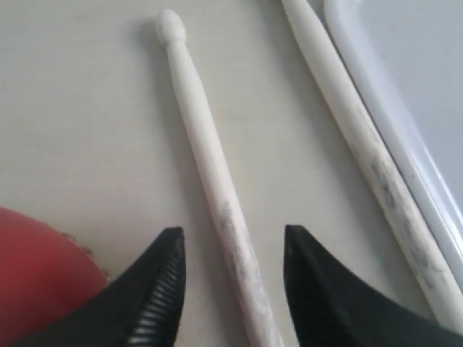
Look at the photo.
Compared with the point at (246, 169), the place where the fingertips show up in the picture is lower.
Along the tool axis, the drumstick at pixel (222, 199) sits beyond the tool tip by 4.1 cm.
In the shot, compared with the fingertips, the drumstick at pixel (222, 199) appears higher.
